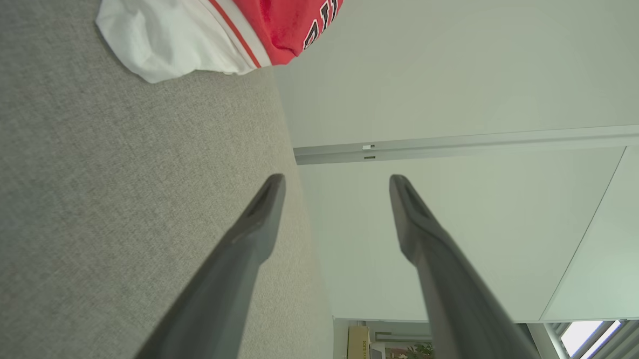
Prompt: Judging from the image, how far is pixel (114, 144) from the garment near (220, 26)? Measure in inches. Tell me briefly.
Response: As the crow flies, pixel (114, 144) to the garment near (220, 26) is 4.0 inches.

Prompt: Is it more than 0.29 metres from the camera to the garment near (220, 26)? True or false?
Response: False.

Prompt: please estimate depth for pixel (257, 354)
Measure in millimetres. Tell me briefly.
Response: Pixel (257, 354) has a depth from the camera of 279 millimetres.

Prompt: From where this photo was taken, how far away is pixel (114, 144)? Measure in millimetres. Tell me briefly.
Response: Pixel (114, 144) sits 139 millimetres from the camera.

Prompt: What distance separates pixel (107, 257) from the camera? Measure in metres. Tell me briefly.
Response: In this image, the depth of pixel (107, 257) is roughly 0.135 metres.

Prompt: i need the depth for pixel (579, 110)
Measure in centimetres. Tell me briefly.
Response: In this image, the depth of pixel (579, 110) is roughly 56.3 centimetres.

